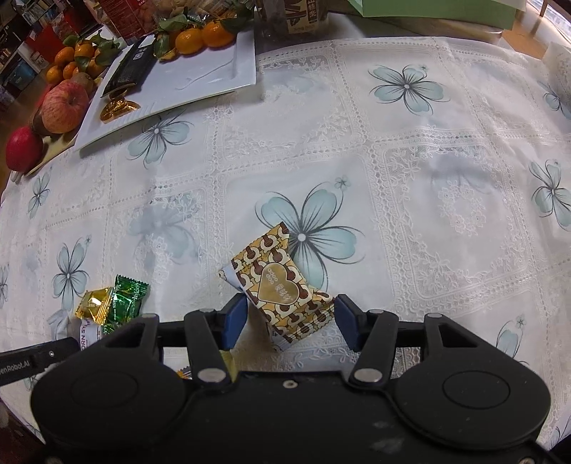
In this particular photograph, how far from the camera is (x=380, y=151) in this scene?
0.198 meters

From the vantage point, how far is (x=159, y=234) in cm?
20.4

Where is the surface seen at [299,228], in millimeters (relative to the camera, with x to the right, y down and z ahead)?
(6, -4, 189)

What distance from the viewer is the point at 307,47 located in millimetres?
242

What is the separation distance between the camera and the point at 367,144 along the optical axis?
0.661 ft

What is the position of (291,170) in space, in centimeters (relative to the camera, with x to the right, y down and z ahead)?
(-0.1, -4.9, 20.4)

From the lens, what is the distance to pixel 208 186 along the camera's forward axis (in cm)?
21.0

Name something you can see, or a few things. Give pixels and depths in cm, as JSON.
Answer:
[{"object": "far-edge plate", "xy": [214, 71], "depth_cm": 25.3}, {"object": "brown packet", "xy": [282, 286], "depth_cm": 13.9}]

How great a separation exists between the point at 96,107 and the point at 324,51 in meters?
0.305

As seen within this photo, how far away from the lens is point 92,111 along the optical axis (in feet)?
0.849

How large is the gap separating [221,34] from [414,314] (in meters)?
0.355

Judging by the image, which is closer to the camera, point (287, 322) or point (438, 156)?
point (287, 322)

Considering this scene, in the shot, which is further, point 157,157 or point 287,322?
point 157,157

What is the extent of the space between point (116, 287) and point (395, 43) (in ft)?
1.236

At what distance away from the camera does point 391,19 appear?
0.242 meters

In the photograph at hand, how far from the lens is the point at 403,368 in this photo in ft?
0.470

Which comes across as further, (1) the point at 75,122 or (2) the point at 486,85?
(1) the point at 75,122

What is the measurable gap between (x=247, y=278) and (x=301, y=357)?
68 millimetres
